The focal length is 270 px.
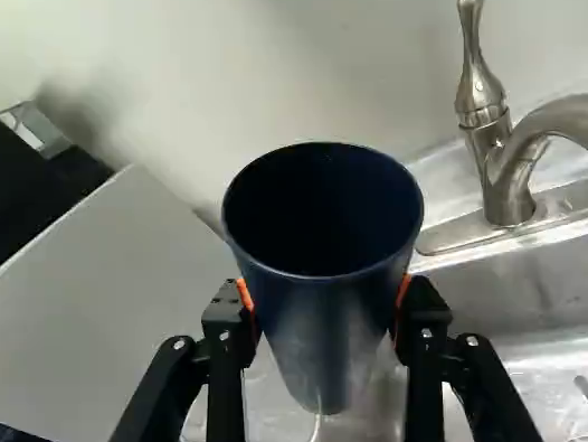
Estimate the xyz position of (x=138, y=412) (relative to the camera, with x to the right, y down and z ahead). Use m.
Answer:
(-0.054, 0.067, 0.099)

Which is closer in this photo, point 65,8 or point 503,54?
point 503,54

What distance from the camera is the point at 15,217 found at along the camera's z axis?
36.0 centimetres

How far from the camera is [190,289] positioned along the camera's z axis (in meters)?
0.48

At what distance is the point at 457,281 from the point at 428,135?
223mm

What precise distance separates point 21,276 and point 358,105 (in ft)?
1.52

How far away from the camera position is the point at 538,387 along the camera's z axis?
34.3 centimetres

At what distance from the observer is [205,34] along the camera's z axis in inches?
15.05

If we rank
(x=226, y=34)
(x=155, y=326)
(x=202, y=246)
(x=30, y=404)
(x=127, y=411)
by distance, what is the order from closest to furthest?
(x=127, y=411) < (x=30, y=404) < (x=226, y=34) < (x=155, y=326) < (x=202, y=246)

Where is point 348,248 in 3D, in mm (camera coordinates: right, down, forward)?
(35, 18, 168)

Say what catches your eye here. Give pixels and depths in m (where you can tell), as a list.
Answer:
- faucet (503, 178): 0.265 m
- dark blue cup (332, 335)

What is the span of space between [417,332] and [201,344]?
0.327 feet

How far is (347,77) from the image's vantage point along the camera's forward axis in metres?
0.37

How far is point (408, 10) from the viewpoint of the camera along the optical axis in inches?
12.01

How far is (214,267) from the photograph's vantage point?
52.8 centimetres

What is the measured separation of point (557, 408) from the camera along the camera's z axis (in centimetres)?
31.8

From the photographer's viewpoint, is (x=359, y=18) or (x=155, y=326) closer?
(x=359, y=18)

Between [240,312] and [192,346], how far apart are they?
0.081 feet
